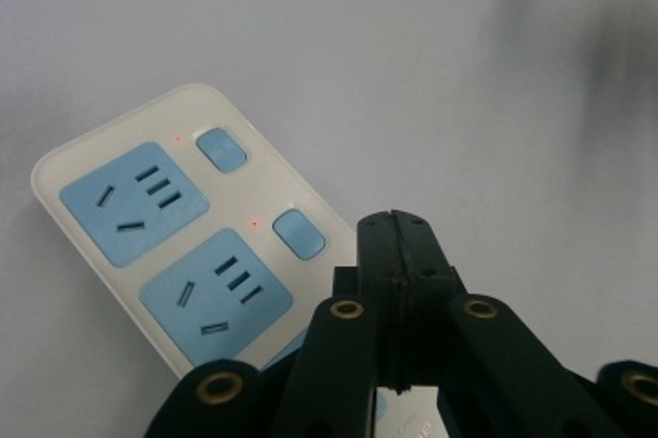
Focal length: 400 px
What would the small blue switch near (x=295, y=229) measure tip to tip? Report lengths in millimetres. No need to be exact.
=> Around 18 mm
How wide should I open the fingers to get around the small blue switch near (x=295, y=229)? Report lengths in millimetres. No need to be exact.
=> Around 11 mm
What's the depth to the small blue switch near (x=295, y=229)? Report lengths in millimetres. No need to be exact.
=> Around 137 mm
